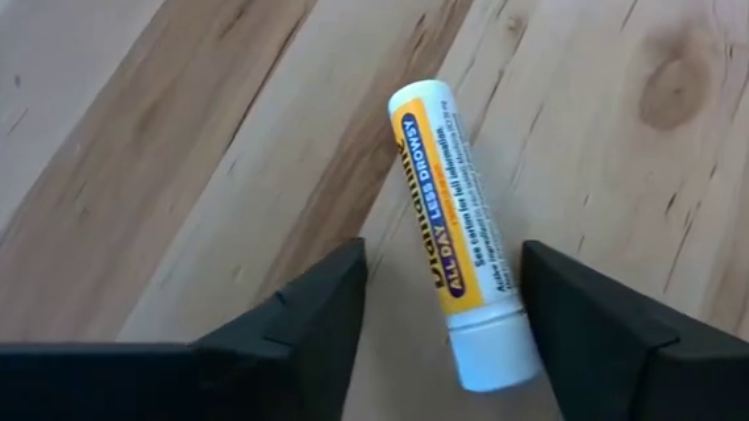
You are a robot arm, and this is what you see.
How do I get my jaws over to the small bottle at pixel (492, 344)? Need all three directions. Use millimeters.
right by 8, down by 8 and back by 21
